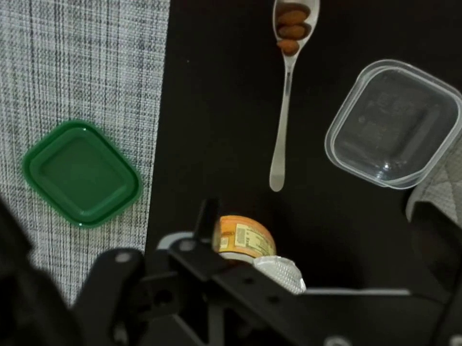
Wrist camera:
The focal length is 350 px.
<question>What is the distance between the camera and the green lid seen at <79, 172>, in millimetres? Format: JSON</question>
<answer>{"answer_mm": 319}</answer>
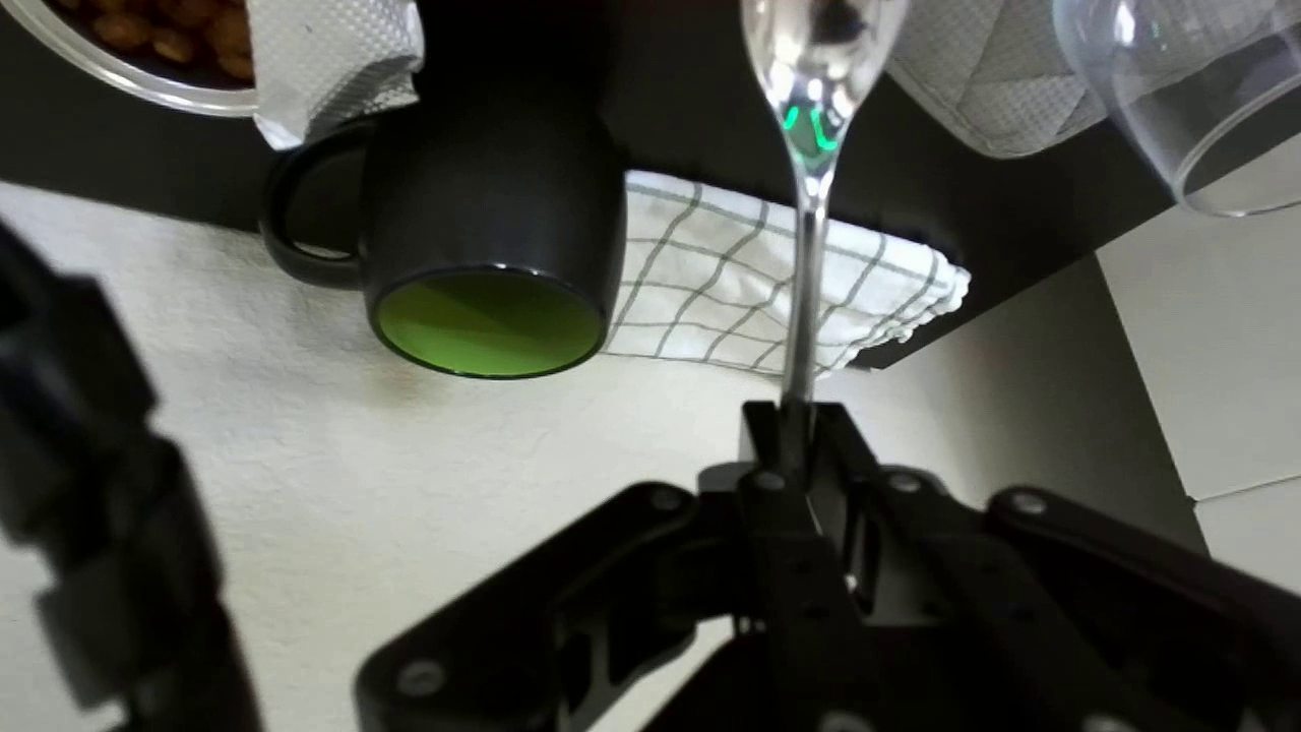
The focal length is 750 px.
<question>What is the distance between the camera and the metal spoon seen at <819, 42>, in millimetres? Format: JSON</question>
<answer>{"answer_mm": 145}</answer>
